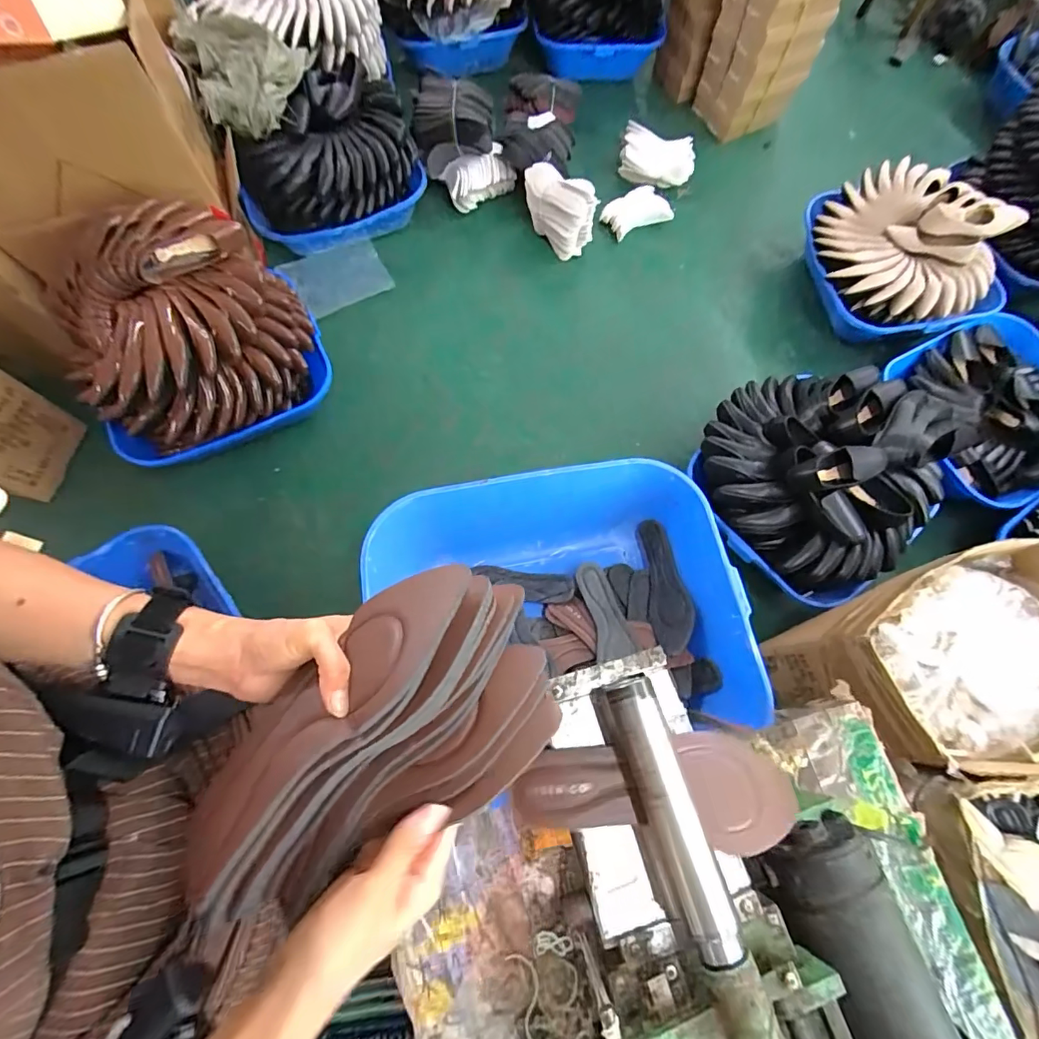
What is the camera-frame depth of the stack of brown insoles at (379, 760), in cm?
32.1
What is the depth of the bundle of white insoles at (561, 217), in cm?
163.9
